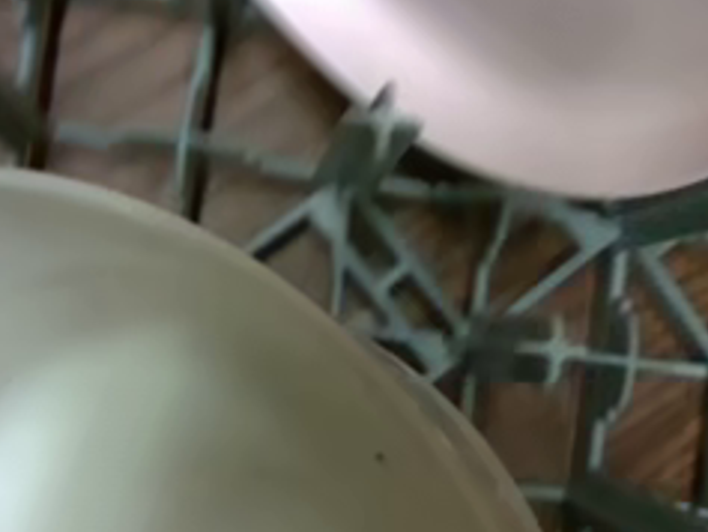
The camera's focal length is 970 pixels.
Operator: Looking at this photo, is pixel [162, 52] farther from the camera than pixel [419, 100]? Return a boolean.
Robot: True
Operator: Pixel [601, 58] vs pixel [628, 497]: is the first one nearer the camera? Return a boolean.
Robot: True
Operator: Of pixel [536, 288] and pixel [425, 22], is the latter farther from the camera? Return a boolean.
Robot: False
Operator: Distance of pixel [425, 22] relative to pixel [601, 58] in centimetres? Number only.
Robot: 4.6
